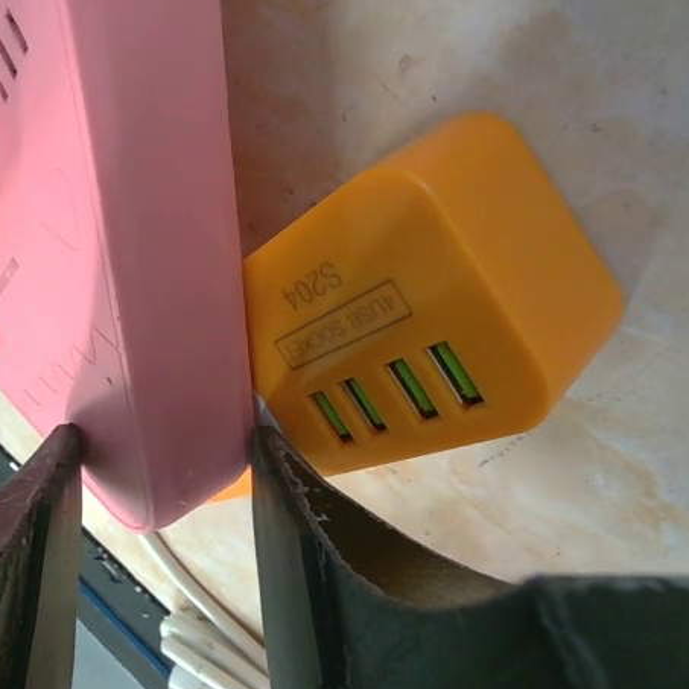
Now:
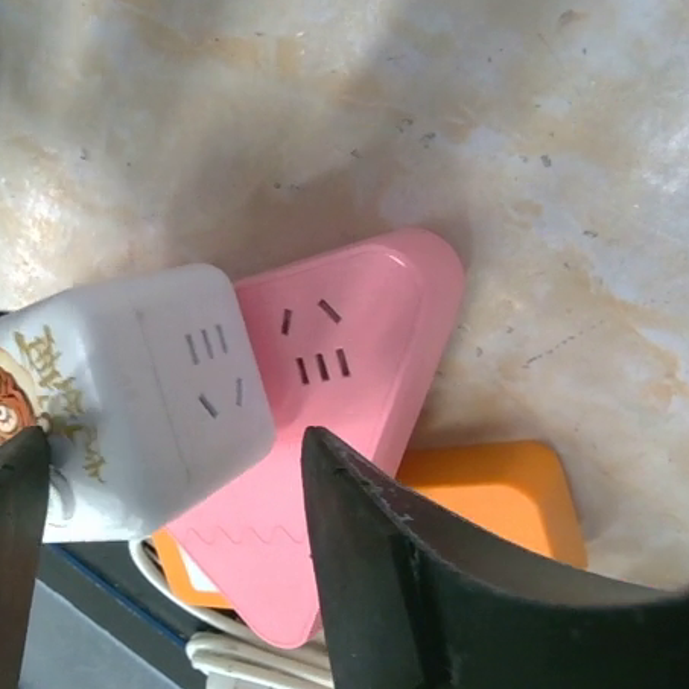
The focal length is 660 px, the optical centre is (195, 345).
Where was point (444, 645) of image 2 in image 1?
on the gripper
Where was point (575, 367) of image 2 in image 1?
[534, 475]
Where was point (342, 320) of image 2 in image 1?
moved
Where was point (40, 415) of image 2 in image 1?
moved
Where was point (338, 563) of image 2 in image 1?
on the gripper
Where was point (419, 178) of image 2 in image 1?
hidden
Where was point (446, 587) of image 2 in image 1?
on the gripper
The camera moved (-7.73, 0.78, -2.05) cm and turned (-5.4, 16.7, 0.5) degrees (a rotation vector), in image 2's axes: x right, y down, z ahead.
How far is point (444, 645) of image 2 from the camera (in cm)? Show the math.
Same point in image 1: it moves with the camera, so can't triangulate
Depth by eye: about 6.6 cm
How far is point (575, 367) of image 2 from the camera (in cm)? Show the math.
Same point in image 1: (534, 475)
Lens distortion: small
Without the rotation = (534, 475) rotated by (5.4, -16.7, -0.5) degrees = (315, 400)
Parallax in x = 315 - 575 = -260 px
Pixels from centre = 315 - 195 = 120 px
Depth = (focal length * move right - pixels from centre * move ahead) / parallax = (660 * (-7.73) - 120 * (-2.05)) / (-260) = (-5101.8 - (-246)) / (-260) = -4855.8 / (-260) = 18.7 cm
